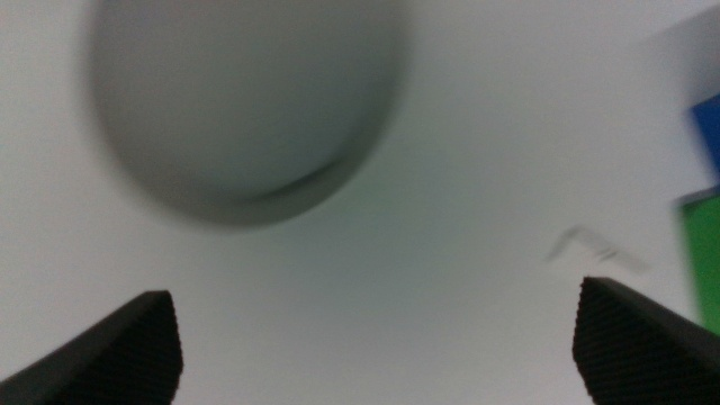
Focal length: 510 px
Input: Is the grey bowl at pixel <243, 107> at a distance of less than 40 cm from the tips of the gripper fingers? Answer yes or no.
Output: yes
